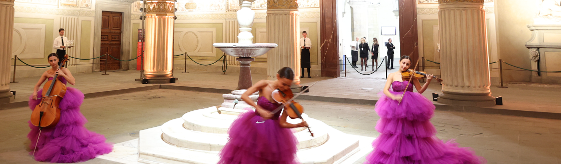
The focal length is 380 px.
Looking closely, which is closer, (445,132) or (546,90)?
(445,132)

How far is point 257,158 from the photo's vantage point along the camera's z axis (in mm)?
2393

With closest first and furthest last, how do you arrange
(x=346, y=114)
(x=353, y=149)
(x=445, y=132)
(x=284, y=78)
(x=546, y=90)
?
(x=284, y=78)
(x=353, y=149)
(x=445, y=132)
(x=346, y=114)
(x=546, y=90)

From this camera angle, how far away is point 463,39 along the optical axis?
6.97 m

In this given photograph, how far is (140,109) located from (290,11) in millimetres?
3705

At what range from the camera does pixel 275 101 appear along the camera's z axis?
2.42 meters

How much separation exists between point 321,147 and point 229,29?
10.7 meters

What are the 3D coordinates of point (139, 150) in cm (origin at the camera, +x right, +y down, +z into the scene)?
(-149, 71, 388)

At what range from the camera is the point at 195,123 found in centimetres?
454

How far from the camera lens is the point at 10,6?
619cm

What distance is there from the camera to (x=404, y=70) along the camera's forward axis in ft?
12.5

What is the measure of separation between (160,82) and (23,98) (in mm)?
3763

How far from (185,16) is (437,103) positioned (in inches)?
415

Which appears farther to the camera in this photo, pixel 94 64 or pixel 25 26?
pixel 94 64

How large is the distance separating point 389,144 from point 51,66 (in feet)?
11.5

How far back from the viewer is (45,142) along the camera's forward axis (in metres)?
3.73

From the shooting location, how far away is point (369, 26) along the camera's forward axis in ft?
77.0

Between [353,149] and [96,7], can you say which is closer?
[353,149]

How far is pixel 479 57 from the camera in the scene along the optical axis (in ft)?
23.0

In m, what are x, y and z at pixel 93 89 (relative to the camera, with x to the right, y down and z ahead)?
(-4.50, 0.19, 8.66)

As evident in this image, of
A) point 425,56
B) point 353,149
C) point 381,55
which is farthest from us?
point 381,55

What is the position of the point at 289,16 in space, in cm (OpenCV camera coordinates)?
(16, -142, 823)

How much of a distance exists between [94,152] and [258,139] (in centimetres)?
236
